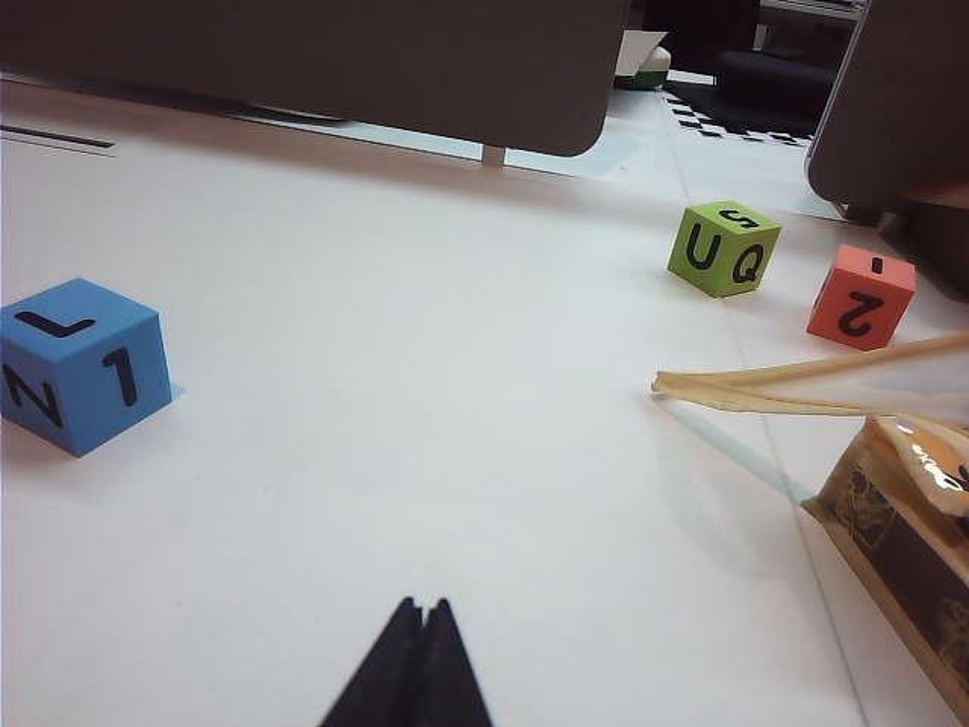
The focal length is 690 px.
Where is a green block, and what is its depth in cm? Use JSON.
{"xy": [724, 247], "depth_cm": 49.5}
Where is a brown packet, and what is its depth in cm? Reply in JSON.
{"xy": [909, 517], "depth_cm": 27.2}
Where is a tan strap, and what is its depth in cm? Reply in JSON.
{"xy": [727, 390], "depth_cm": 39.0}
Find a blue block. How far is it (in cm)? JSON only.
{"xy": [77, 364], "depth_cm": 27.9}
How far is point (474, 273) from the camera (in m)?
0.49
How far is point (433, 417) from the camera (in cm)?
35.2
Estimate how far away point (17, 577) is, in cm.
24.5
